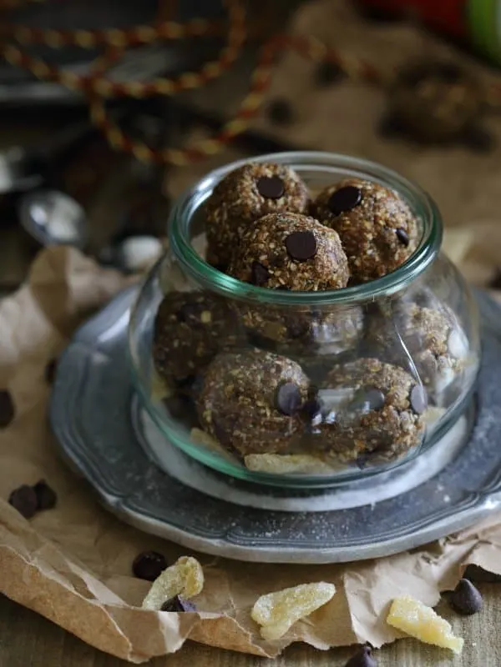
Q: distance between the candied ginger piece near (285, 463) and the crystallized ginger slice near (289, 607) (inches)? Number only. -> 1.8
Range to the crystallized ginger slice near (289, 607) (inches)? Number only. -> 17.3
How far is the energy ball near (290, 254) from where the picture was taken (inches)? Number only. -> 17.5
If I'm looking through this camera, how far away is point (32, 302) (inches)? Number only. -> 22.4
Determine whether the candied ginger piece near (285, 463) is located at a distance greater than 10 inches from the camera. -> yes
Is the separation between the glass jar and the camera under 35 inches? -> yes
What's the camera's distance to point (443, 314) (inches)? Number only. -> 19.0
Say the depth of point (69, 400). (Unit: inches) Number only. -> 20.2
